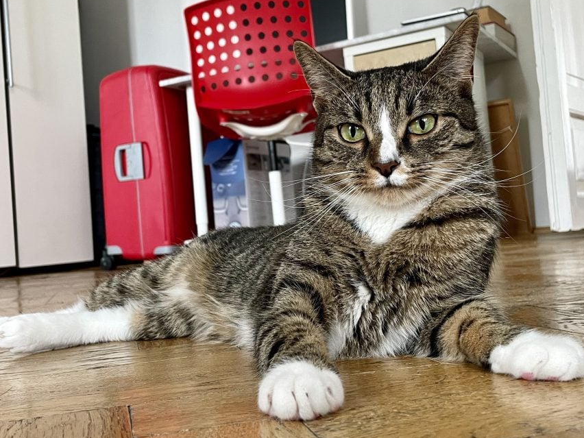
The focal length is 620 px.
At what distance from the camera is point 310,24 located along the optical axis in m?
2.87

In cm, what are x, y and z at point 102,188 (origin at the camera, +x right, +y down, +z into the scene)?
(-136, -22, 444)

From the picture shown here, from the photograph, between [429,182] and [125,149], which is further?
[125,149]

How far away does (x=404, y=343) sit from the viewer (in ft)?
3.50

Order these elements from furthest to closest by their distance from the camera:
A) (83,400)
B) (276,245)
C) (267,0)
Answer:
(267,0) → (276,245) → (83,400)

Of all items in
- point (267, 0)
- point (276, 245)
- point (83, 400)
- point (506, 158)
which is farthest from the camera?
point (506, 158)

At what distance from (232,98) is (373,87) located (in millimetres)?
1723

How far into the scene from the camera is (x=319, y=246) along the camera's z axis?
1.13 m

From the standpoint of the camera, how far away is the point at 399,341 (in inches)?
42.0

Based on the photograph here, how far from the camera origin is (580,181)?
363cm

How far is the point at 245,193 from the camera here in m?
3.64

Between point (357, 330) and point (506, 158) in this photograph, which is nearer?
point (357, 330)

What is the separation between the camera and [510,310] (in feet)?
4.49

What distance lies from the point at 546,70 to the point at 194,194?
6.90 feet

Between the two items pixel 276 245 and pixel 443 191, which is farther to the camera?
pixel 276 245

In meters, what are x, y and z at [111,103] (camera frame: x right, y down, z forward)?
(-1.16, -0.74, 3.95)

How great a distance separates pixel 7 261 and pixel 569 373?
3.83 m

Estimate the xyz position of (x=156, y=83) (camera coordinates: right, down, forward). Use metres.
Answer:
(-0.83, -0.83, 3.77)

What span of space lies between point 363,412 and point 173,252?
43.6 inches

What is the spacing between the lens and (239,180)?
143 inches

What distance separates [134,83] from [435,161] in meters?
3.04

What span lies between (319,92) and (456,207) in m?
0.42

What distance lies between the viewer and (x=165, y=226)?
148 inches
